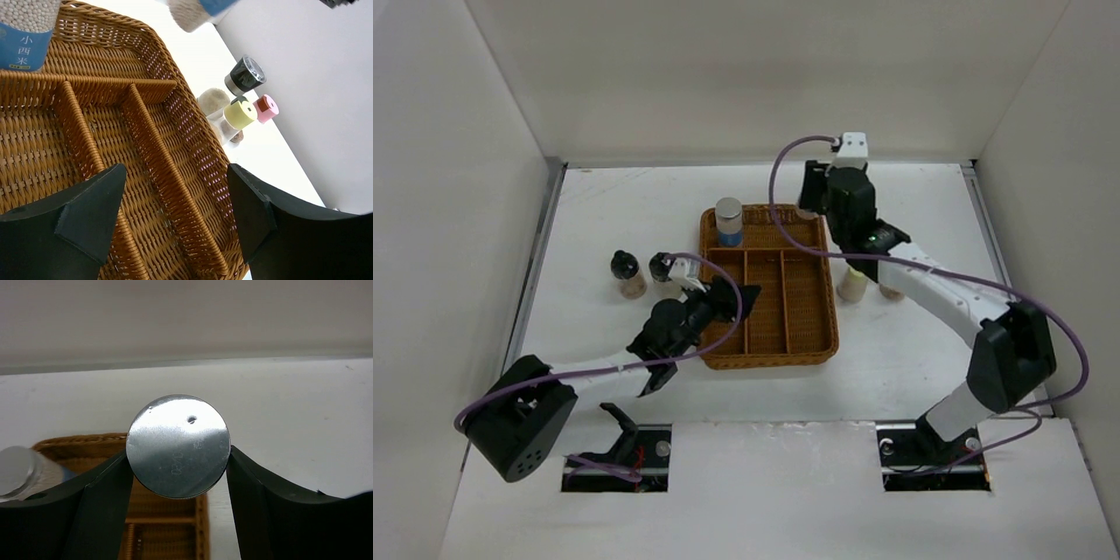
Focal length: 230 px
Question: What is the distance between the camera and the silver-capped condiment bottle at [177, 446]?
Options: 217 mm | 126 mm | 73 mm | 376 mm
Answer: 126 mm

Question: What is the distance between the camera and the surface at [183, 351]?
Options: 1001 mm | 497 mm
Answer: 497 mm

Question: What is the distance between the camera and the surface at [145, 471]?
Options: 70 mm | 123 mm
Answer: 123 mm

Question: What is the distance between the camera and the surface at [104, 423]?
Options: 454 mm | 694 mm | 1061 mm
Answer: 454 mm

